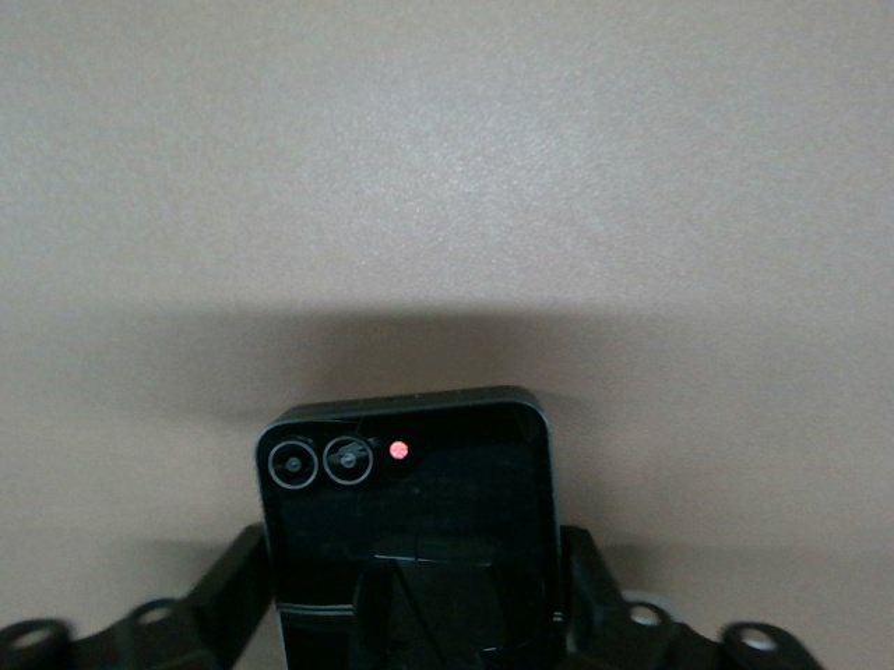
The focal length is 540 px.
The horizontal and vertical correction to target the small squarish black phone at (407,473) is 0.0 inches left and 1.2 inches up.
